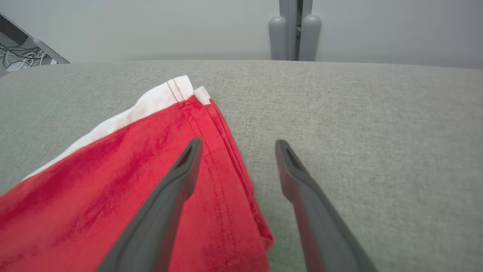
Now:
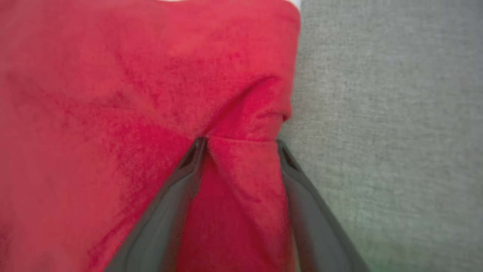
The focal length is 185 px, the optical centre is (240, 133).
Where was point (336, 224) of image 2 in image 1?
on the gripper
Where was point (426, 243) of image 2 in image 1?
out of view
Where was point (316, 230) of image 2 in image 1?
on the gripper
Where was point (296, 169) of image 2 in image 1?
on the gripper
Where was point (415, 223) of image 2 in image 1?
out of view
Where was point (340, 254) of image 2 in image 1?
on the gripper
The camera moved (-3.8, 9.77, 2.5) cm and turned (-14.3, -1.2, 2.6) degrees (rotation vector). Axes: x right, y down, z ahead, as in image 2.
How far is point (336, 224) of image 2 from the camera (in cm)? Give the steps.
Match in image 1: it moves with the camera, so can't triangulate
Depth ≈ 6.2 cm
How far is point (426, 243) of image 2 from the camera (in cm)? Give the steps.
Match in image 1: out of view, so can't triangulate
Depth ≈ 7.3 cm
